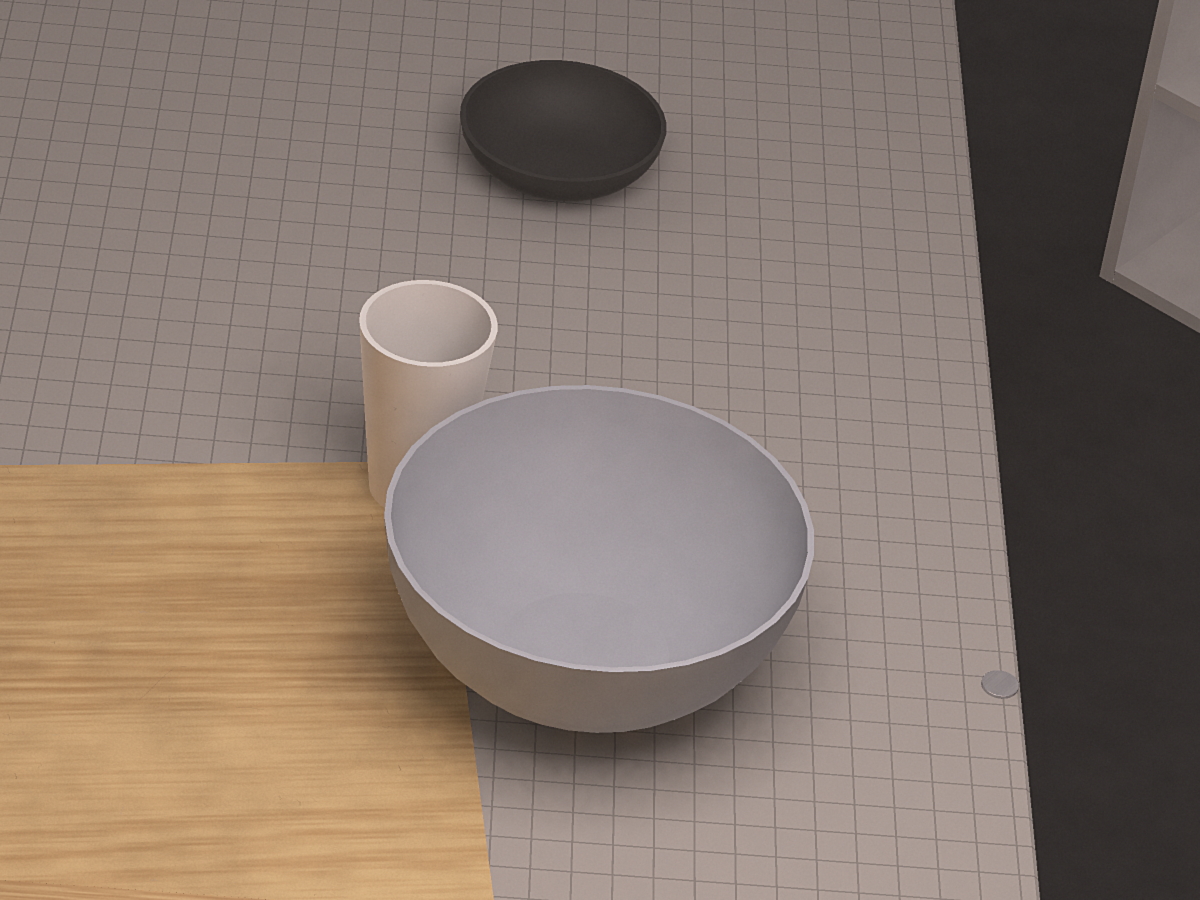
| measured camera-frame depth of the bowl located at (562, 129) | 2.19 m |
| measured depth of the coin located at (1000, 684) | 1.88 m |
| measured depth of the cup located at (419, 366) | 1.86 m |
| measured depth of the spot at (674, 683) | 1.76 m |
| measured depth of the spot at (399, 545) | 1.83 m |
